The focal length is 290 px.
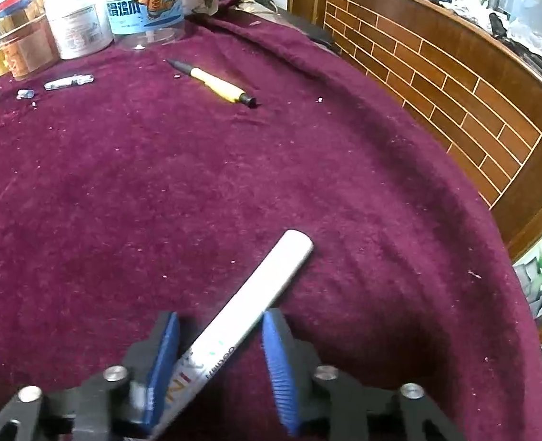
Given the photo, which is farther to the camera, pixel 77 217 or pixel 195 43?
pixel 195 43

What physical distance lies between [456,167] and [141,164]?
224 mm

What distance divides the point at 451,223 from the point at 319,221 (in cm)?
8.6

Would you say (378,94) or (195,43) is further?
(195,43)

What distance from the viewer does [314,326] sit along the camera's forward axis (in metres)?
0.128

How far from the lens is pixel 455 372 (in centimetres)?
11.7

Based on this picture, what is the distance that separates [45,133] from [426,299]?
0.310 m

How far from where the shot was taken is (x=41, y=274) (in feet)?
0.401

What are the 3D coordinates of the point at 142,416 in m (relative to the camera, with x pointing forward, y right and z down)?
(0.055, -0.030, 0.048)

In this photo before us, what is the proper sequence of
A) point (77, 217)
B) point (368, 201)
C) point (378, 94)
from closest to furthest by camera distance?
point (77, 217) < point (368, 201) < point (378, 94)

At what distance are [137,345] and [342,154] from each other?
17.3cm

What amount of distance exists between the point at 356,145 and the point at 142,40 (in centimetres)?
28.6

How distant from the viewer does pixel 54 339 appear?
10.4 centimetres

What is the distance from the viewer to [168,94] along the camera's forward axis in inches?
9.10

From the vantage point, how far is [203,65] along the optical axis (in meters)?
0.265

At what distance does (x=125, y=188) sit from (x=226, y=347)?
0.379 ft

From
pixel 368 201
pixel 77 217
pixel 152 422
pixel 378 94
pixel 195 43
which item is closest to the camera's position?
pixel 152 422

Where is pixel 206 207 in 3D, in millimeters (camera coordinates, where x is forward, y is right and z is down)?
(161, -36, -7)

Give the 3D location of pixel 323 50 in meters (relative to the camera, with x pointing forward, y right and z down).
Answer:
(0.288, 0.067, -0.190)

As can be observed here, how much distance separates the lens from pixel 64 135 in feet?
0.630

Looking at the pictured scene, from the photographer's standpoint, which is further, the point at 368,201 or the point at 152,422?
the point at 368,201

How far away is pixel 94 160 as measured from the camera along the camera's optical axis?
0.176 metres

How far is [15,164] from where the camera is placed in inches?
6.70
